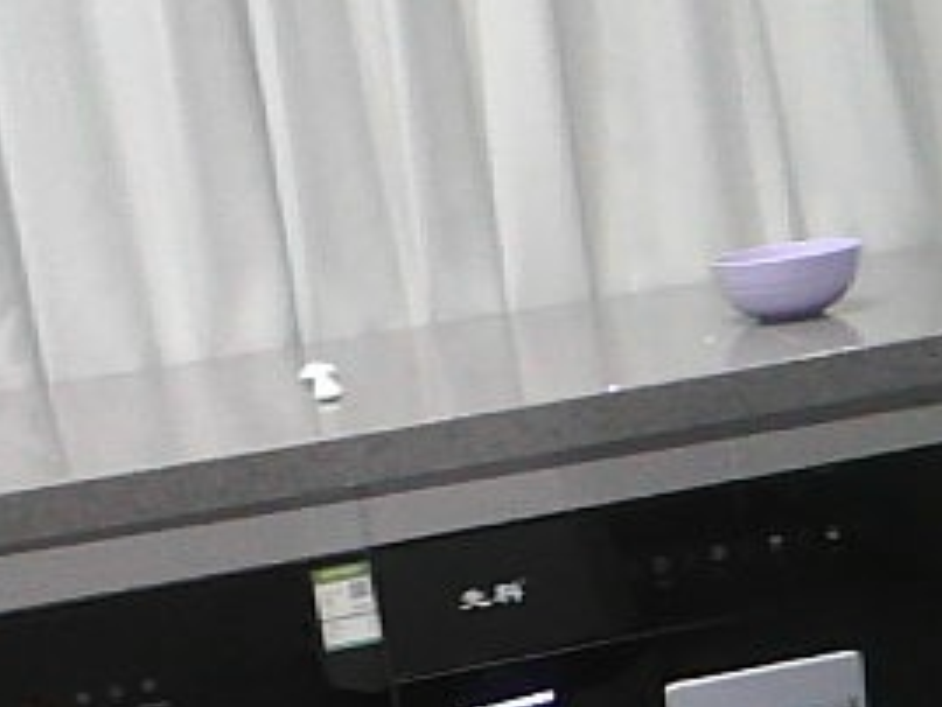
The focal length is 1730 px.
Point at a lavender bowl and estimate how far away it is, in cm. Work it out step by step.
Pixel: (789, 278)
Endpoints: (724, 290), (856, 274)
Apparent size = sqrt((856 - 724)^2 + (290 - 274)^2) = 133 px
Physical size: about 11.2 cm
Distance from the camera = focal length * physical size / apparent size = 1730 * 11.2 / 133 = 145.7 cm
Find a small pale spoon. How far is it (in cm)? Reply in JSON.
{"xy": [320, 372], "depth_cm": 151.8}
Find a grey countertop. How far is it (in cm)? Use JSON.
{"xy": [516, 404], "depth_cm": 129.4}
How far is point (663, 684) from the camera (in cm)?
136.5
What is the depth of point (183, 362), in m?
1.854
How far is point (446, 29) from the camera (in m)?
1.823
